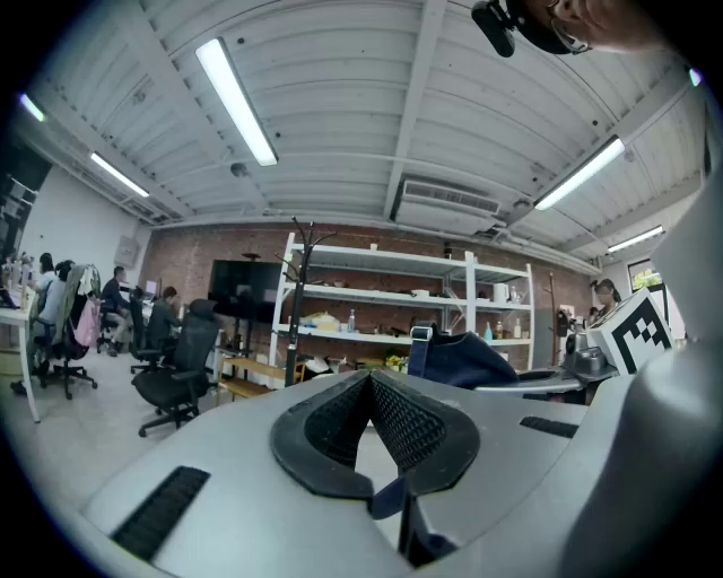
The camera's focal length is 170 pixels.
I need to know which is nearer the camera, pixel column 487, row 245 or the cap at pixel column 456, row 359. The cap at pixel column 456, row 359, by the look of it.
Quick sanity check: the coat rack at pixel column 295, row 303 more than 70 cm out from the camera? yes
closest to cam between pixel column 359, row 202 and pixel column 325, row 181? The nearer one is pixel column 325, row 181.
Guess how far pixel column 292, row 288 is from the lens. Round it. Depth: 160 cm.
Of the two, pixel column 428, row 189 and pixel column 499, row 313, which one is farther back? Pixel column 499, row 313, I'd say.
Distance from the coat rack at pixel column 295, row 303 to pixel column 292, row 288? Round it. Around 76 cm, point to point.
